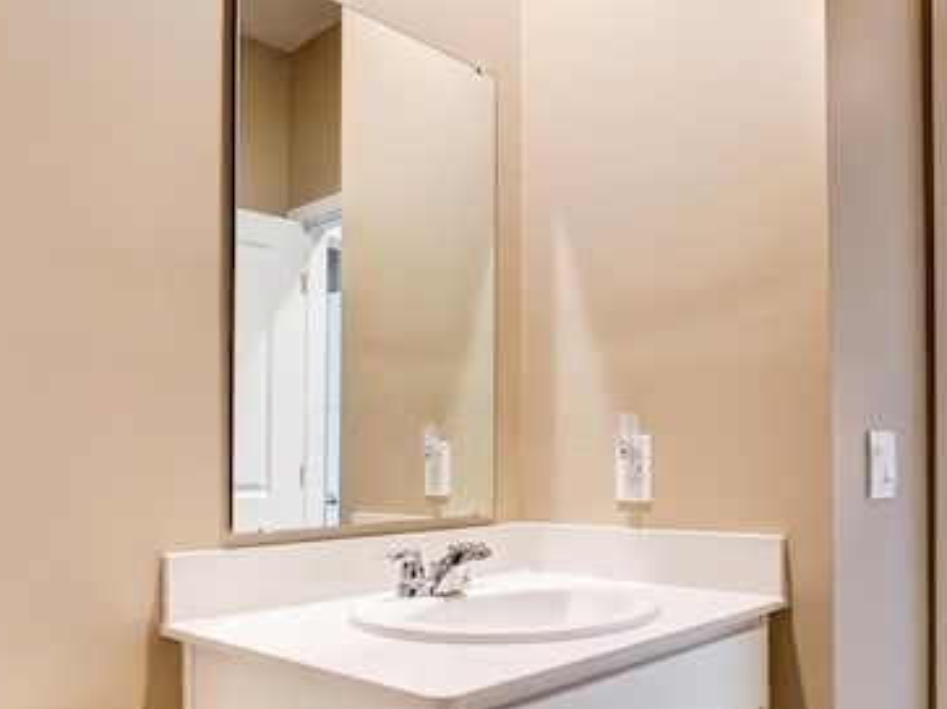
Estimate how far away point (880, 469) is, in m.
1.56
